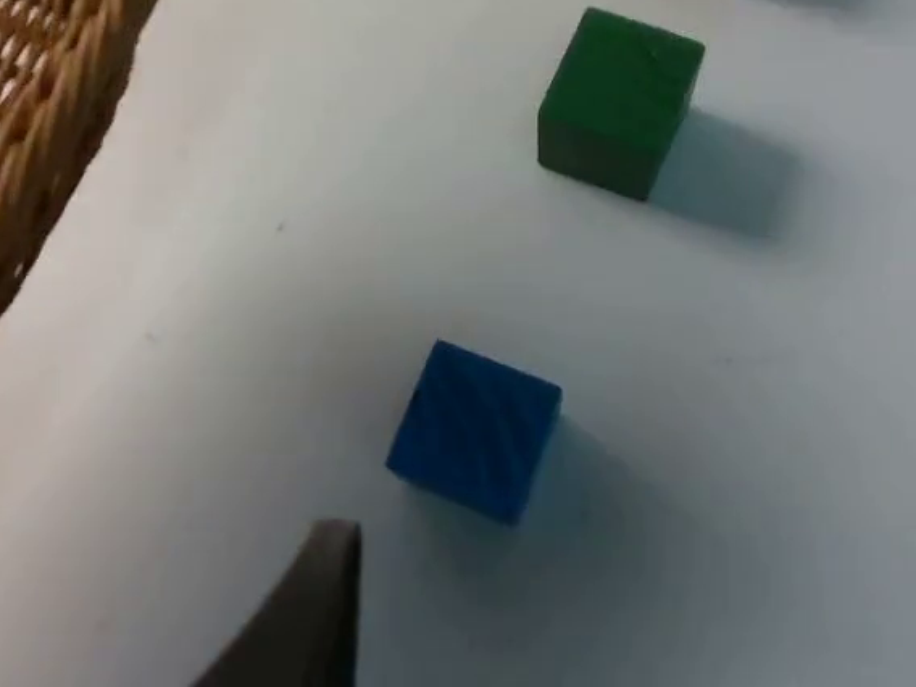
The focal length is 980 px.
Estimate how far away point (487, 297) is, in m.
0.422
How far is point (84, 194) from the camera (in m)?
0.461
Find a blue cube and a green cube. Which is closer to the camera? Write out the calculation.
Blue cube: pixel (476, 429), depth: about 35.3 cm
Green cube: pixel (621, 102), depth: about 38.9 cm
Comparison: 35.3 < 38.9
Closer to the camera: blue cube
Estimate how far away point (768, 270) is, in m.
0.410
